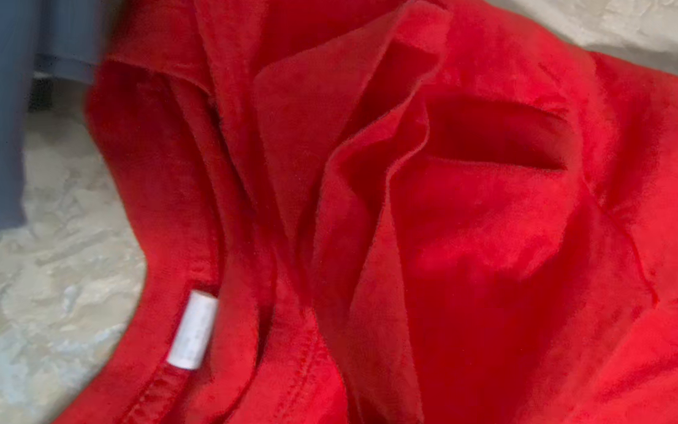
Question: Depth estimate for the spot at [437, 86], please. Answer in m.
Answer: Approx. 0.163 metres

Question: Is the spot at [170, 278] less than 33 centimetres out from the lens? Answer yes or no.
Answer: Yes

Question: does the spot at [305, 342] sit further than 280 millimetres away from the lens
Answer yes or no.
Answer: No

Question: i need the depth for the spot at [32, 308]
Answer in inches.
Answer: Approx. 6.5 inches

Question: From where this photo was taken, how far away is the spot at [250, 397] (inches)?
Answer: Approx. 6.1 inches

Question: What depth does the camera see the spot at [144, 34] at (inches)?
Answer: Approx. 5.4 inches

